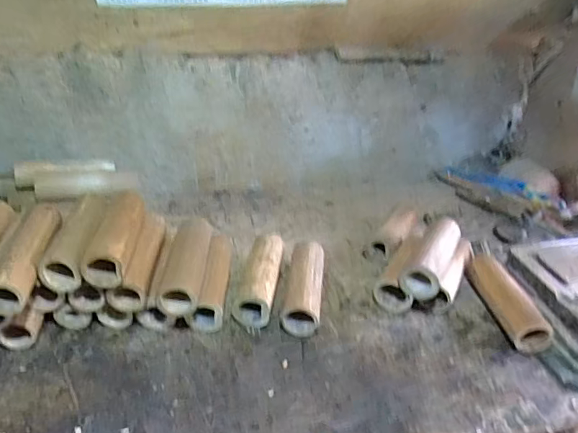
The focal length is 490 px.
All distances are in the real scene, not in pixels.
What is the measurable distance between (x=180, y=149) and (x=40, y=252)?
46.9cm

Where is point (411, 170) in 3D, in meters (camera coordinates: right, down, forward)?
(0.298, -0.113, 1.230)

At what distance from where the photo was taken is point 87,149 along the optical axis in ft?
3.217

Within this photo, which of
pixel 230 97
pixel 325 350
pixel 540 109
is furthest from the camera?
pixel 540 109

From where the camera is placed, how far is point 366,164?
3.892 ft

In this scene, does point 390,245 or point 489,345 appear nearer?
point 489,345

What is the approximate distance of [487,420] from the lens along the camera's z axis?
629mm

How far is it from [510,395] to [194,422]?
41.1 centimetres

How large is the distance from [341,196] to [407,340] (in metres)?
0.446

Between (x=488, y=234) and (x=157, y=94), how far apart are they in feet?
2.372

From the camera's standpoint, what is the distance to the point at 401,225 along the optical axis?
37.34 inches

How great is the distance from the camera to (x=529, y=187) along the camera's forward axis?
107.4cm

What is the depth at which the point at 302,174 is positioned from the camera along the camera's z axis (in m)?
1.148

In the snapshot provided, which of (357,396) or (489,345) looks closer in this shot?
(357,396)

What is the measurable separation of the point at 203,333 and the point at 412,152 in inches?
28.74

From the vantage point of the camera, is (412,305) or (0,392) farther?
(412,305)

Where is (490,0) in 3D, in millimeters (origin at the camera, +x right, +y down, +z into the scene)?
(428, -461, 1080)

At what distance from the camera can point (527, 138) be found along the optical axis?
1206 millimetres

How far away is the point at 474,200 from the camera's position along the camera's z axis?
45.15 inches

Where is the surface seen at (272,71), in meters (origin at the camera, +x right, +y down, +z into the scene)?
(-0.034, -0.300, 1.023)

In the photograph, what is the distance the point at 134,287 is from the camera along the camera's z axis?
64.6 centimetres

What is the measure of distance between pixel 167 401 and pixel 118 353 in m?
0.108

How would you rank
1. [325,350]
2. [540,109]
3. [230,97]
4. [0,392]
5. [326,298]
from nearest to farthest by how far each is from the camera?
[0,392] < [325,350] < [326,298] < [230,97] < [540,109]
